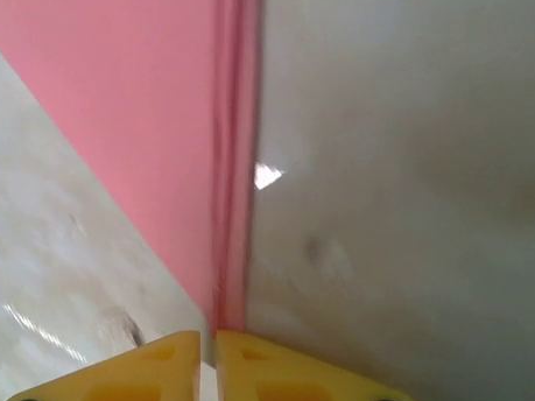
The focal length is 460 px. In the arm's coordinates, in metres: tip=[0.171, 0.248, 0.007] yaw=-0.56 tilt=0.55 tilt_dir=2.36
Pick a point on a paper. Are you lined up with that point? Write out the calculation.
Paper: at (126, 46)
Where the gripper would land: (211, 351)
Gap right in the image ~ -0.015 m
Gap up in the image ~ 0.060 m
Image right, in the arm's axes = (cos(yaw), sin(yaw)) = (cos(-0.56), sin(-0.56)) = (0.847, -0.531)
Image up, in the arm's axes = (-sin(yaw), cos(yaw)) = (0.531, 0.847)
Move = gap right * image right + gap up * image up = -0.015 * (0.847, -0.531) + 0.060 * (0.531, 0.847) = (0.019, 0.059) m
Target = tip + move = (0.171, 0.248) + (0.019, 0.059) = (0.190, 0.307) m
Length of the move = sqrt(0.019**2 + 0.059**2) = 0.062 m
Lined up (within 0.02 m)? 0.062 >= 0.02, so no
